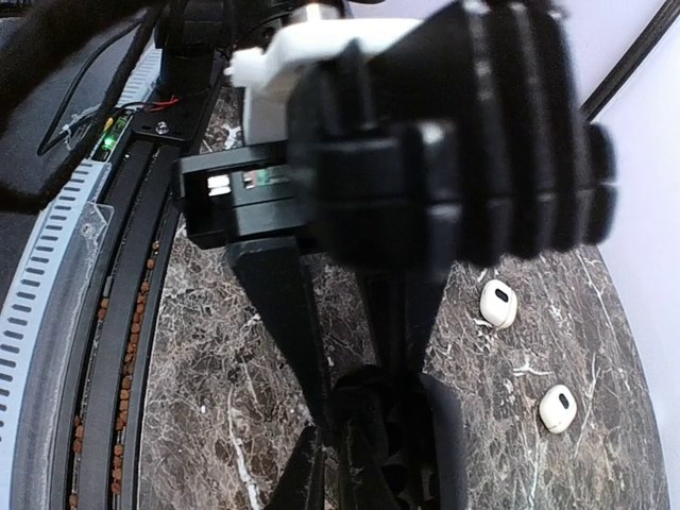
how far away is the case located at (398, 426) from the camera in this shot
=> Approximately 11.1cm.
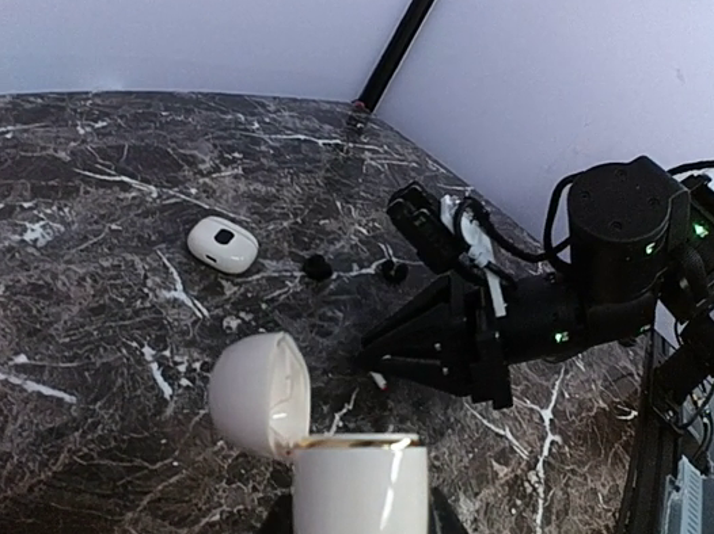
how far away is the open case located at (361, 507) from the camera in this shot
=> Approximately 6.1cm.
